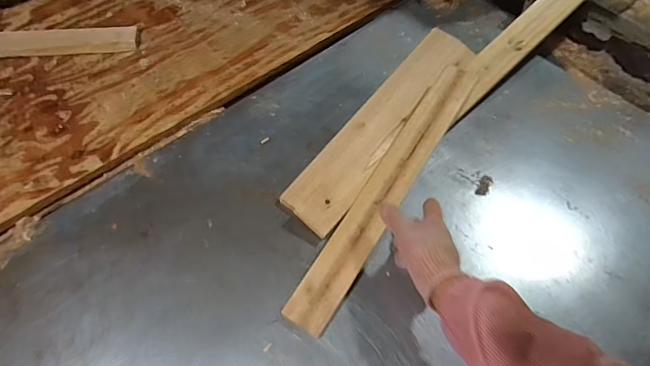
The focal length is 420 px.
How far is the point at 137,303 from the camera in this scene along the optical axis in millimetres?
578

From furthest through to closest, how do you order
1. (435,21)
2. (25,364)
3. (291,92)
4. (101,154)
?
(435,21) → (291,92) → (101,154) → (25,364)

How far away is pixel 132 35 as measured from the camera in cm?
81.6

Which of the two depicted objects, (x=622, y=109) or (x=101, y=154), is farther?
(x=622, y=109)

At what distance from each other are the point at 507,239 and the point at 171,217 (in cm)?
51.3

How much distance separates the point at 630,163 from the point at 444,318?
493 millimetres

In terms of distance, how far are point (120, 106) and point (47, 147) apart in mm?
131

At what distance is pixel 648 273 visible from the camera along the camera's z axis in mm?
605

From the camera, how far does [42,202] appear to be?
0.636 metres

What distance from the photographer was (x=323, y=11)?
872 millimetres

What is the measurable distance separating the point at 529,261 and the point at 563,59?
47.5cm

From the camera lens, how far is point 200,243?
627 millimetres

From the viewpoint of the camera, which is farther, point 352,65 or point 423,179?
point 352,65

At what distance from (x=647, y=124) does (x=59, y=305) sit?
99.0cm

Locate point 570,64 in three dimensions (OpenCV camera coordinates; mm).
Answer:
(492, -237, 846)

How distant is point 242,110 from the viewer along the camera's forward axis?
0.752 meters

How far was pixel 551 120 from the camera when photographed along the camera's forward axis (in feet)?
2.522

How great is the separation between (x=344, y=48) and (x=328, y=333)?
544 mm

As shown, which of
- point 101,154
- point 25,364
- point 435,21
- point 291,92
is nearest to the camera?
point 25,364

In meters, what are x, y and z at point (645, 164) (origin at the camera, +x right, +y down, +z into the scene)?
(0.539, -0.031, 0.710)

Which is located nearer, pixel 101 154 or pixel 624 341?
pixel 624 341

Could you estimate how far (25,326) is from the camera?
553mm

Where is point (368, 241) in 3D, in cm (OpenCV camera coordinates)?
(6.2, 8.4, 60.1)
